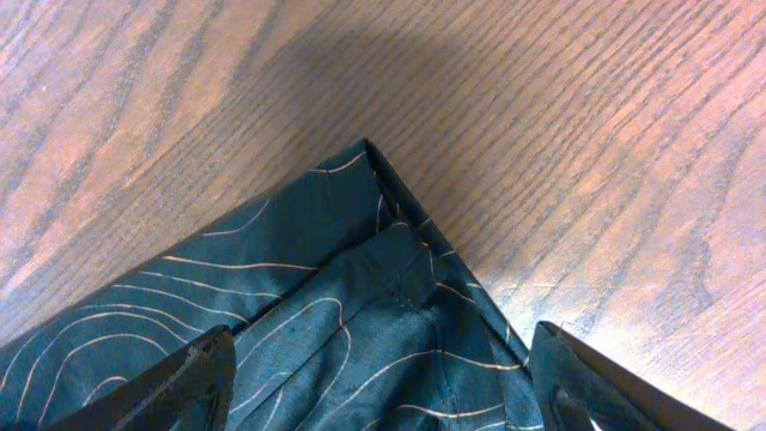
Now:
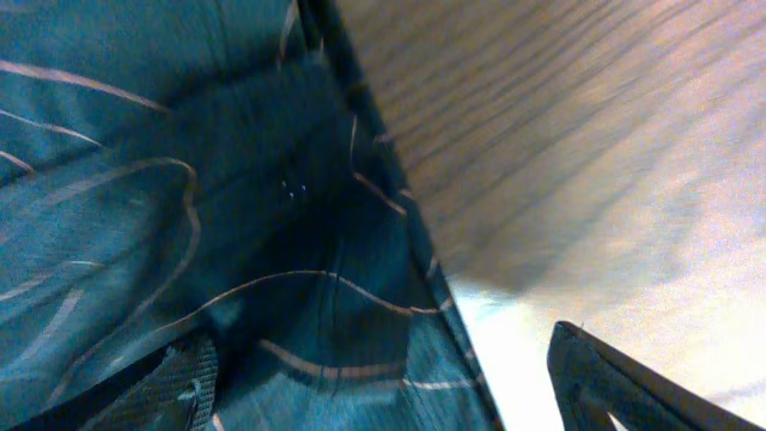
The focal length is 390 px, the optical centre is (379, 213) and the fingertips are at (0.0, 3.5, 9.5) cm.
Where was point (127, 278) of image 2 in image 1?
[308, 379]
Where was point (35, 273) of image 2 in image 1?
[258, 385]
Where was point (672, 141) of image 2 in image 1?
[665, 202]
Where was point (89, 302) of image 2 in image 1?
[287, 399]
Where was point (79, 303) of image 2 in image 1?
[281, 401]
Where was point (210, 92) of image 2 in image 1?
[342, 255]
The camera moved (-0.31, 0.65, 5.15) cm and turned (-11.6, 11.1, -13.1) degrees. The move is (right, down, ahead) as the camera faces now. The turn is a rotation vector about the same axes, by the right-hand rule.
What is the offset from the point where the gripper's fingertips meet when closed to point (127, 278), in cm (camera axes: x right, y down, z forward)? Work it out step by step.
Match in image 1: (308, 379)
Lens distortion: small
With the camera's turn undone = (308, 379) rotated by (11.6, -11.1, 13.1) degrees = (205, 271)
Disparity in x = 205 - 127 = 78 px
Pixels from centre = 205 - 379 = -174 px
Depth = (focal length × move right - pixels from centre × move ahead) / disparity = (390 × (-0.31) - (-174) × 5.15) / 78 = (-120.9 - (-896.1)) / 78 = 775.2 / 78 = 9.9 cm
Right of the camera = (x - centre x) × depth / focal length = (127 - 379) × 9.9 / 390 = -6.4 cm
Down from the camera = (y - centre y) × depth / focal length = (278 - 213) × 9.9 / 390 = 1.6 cm
Offset = (right, down, depth) - fingertips = (-6.4, 1.6, 9.9) - (0.0, 3.5, 9.5) = (-6.4, -1.9, 0.4) cm
Between the fingers? no
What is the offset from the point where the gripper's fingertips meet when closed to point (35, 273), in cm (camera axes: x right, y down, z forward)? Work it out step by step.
Match in image 1: (258, 385)
Lens distortion: small
With the camera's turn undone = (258, 385) rotated by (11.6, -11.1, 13.1) degrees = (150, 268)
Disparity in x = 150 - 35 = 115 px
Pixels from centre = 150 - 379 = -229 px
Depth = (focal length × move right - pixels from centre × move ahead) / disparity = (390 × (-0.31) - (-229) × 5.15) / 115 = (-120.9 - (-1179.35)) / 115 = 1058.45 / 115 = 9.2 cm
Right of the camera ≈ -8.3 cm
Down from the camera ≈ 1.4 cm
Offset = (right, down, depth) - fingertips = (-8.3, 1.4, 9.2) - (0.0, 3.5, 9.5) = (-8.3, -2.1, -0.3) cm
Between the fingers? no
